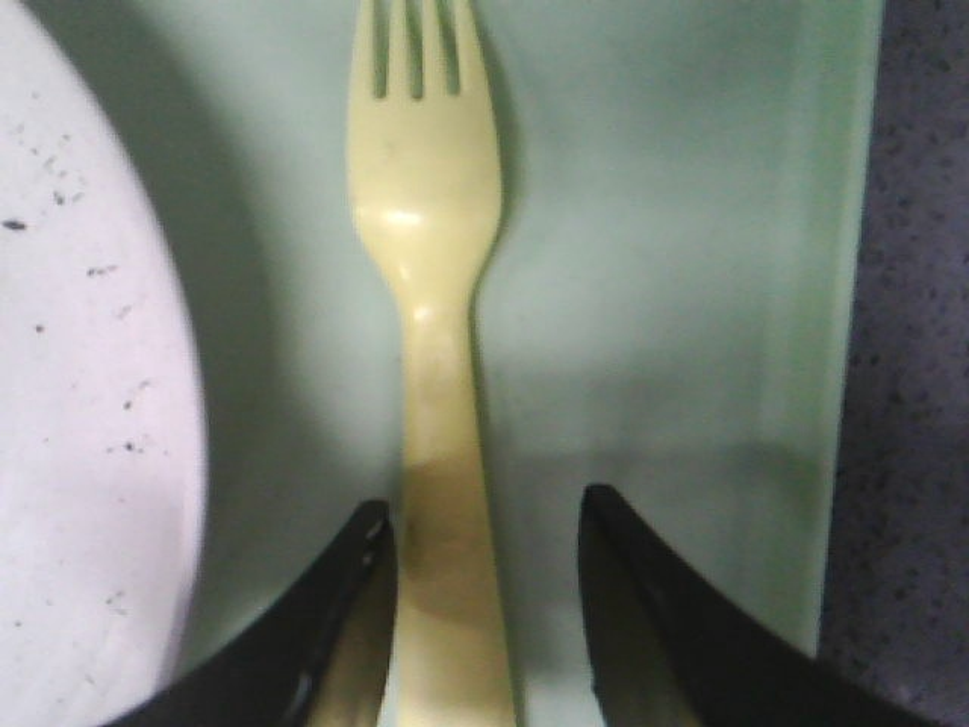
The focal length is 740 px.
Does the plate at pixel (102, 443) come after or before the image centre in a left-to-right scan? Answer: before
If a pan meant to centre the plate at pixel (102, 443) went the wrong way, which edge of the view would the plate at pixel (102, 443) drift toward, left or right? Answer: left
